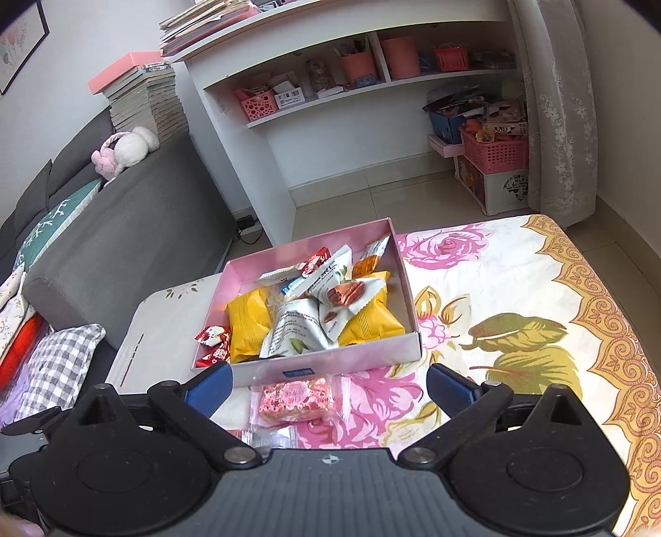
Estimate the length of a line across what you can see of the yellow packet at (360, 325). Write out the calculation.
Physical size ≈ 5.3 cm
Opposite edges: (340, 334), (390, 312)
Size in pixels = √((390 − 340)² + (334 − 312)²) = 55 px
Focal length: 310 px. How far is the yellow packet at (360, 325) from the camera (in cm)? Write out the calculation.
Depth = focal length × physical size ÷ size in pixels = 310 × 5.3 ÷ 55 = 29.9 cm
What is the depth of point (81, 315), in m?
0.48
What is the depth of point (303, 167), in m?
1.20
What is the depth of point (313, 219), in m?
1.21
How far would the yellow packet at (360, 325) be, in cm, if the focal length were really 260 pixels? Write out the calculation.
Depth = focal length × physical size ÷ size in pixels = 260 × 5.3 ÷ 55 = 25.1 cm
